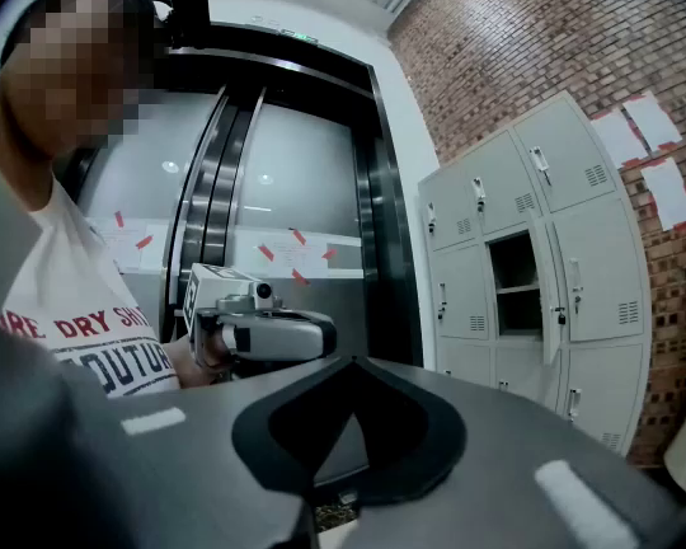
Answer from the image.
In terms of distance to the camera, which is greater: the spot at pixel <527, 359> or the spot at pixel <409, 165>? -> It's the spot at pixel <409, 165>.
Depth comparison between the spot at pixel <465, 243> and the spot at pixel <286, 137>: which is farther? -> The spot at pixel <286, 137> is further.
What is the distance between the spot at pixel <450, 361> and the spot at pixel <286, 137>, measured point to point? -> About 156.9 cm.
Which one's further back, the spot at pixel <450, 361> or the spot at pixel <407, 107>? -> The spot at pixel <407, 107>.
For this image, determine the depth of the spot at pixel <297, 259>. -> Around 93.5 cm.
I need the actual distance from the spot at pixel <407, 107> to the spot at pixel <409, 165>, not the on-screen one. -> roughly 87.0 cm
How far is the spot at pixel <527, 359> located from the spot at pixel <297, 259>? -> Best guess: 108.0 cm.
